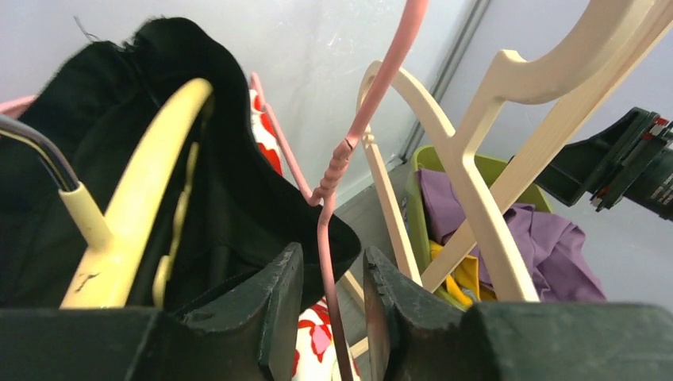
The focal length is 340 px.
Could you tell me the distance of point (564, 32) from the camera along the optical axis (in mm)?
636

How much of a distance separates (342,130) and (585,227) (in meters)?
0.595

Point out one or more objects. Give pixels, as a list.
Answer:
- yellow hanger (151, 182)
- thin pink hanger rod (349, 147)

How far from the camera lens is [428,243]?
1.749ft

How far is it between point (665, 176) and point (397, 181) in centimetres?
58.7

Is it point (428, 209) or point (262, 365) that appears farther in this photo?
point (428, 209)

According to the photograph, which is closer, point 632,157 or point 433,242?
point 632,157

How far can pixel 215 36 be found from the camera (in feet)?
1.029

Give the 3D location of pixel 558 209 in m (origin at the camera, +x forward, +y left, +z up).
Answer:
(0.780, -0.509, -0.037)

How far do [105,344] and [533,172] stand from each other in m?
0.329

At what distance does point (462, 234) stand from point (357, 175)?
44.2cm

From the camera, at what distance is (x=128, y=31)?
0.261 m

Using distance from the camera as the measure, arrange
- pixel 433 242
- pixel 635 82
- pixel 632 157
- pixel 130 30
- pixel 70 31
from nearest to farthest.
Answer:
pixel 70 31, pixel 130 30, pixel 632 157, pixel 433 242, pixel 635 82

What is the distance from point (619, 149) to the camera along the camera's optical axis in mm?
304

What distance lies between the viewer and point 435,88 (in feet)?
2.690

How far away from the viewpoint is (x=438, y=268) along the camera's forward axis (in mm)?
423

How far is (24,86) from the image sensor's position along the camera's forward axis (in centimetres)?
23.2

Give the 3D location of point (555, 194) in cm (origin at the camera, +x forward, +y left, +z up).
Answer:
(34.1, -22.0, -0.2)
